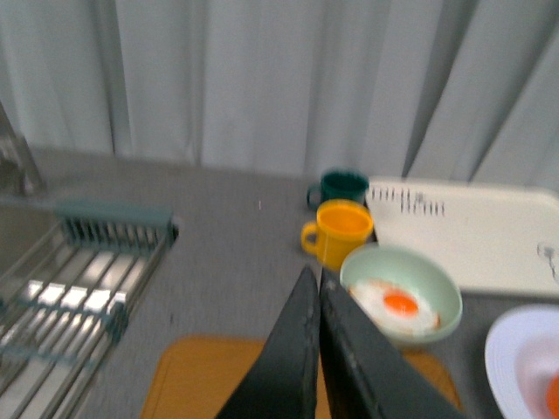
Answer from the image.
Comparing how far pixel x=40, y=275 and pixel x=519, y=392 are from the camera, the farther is pixel x=40, y=275.
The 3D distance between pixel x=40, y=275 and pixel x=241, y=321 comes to thirty-four centimetres.
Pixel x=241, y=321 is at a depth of forty centimetres.
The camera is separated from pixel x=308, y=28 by fifty-three centimetres.
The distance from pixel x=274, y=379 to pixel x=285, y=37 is fifty-seven centimetres.
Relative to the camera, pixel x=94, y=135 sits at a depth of seventy centimetres.
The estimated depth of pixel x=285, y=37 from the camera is fifty-four centimetres.
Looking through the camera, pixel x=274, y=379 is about six centimetres away.
